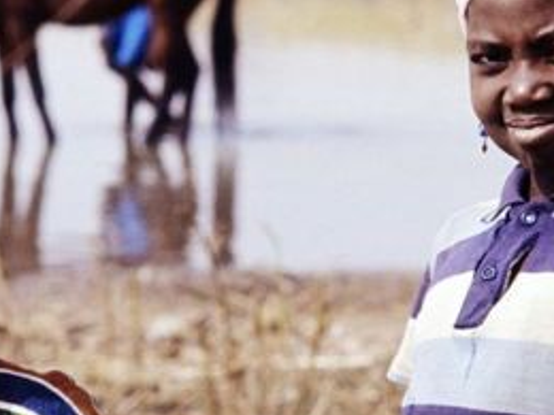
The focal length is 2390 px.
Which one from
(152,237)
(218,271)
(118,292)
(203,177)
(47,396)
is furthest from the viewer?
(203,177)

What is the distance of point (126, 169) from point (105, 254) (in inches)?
110

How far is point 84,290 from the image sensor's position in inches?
344

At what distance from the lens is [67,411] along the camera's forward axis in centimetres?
247

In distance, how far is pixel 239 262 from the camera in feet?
31.6

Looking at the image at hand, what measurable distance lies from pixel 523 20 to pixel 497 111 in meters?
0.11

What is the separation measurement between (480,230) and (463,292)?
97mm

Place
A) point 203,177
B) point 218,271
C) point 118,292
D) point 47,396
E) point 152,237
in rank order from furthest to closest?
point 203,177
point 152,237
point 118,292
point 218,271
point 47,396

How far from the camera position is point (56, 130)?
14288 millimetres

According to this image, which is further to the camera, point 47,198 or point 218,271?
point 47,198

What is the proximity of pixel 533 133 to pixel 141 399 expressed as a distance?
3015mm

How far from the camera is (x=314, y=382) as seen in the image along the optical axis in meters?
5.60

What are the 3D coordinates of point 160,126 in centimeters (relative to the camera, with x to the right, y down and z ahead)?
(-65, -45, 1341)

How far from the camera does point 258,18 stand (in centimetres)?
2308

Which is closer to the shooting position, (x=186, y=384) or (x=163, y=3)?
(x=186, y=384)

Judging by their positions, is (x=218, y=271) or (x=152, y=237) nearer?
(x=218, y=271)

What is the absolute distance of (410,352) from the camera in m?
2.85

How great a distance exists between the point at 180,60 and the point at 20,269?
15.3 ft

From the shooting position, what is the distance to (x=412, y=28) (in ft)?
71.2

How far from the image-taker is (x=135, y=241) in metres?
10.1

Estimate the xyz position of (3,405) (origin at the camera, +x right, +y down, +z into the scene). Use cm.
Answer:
(-28, 21, 247)

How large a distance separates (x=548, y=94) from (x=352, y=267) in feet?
22.0

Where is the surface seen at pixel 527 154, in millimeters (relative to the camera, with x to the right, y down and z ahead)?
(276, -59, 2658)
